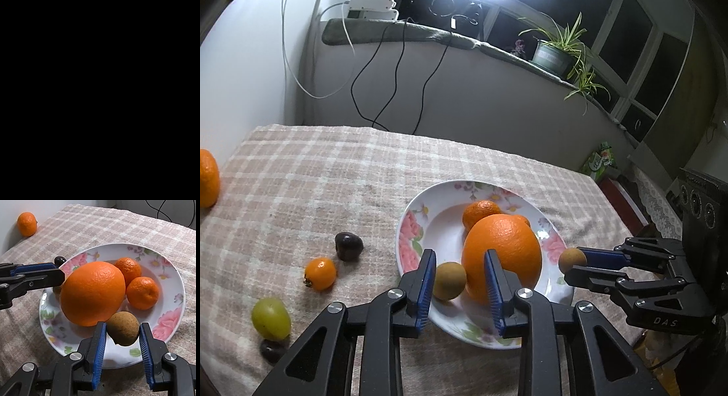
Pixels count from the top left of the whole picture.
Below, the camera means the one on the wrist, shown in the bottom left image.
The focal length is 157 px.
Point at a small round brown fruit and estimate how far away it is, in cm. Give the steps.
Location: (123, 332)
Opposite edges: (113, 314), (134, 342)
Size in the image = √((134 − 113)² + (342 − 314)²) = 35 px
Actual size ≈ 2.7 cm
Depth = focal length × actual size ÷ size in the image = 157 × 2.7 ÷ 35 = 12.1 cm
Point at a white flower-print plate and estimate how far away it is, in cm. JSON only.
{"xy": [171, 330], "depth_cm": 14.1}
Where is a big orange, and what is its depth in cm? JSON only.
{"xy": [92, 293], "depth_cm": 14.2}
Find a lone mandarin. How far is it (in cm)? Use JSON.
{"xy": [27, 223], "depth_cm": 34.8}
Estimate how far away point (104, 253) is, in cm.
23.5
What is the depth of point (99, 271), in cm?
15.3
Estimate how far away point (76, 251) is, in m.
0.292
